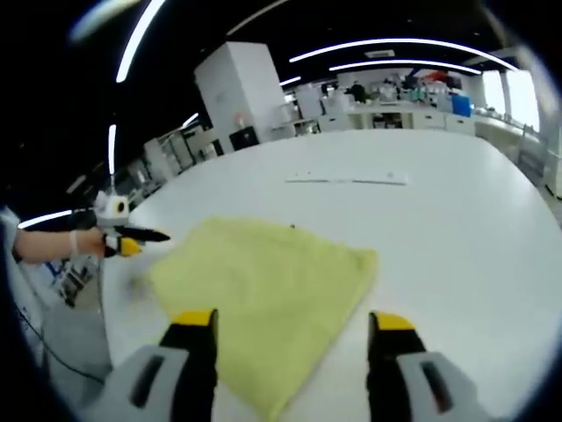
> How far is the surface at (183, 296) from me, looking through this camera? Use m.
0.23 metres.
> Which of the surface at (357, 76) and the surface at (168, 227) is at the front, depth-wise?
The surface at (168, 227).
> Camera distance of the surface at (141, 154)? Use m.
4.05 metres.
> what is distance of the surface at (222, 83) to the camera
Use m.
2.14 metres.
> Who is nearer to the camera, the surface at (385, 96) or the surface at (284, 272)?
The surface at (284, 272).
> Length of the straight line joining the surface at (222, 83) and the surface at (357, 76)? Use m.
4.68 metres.
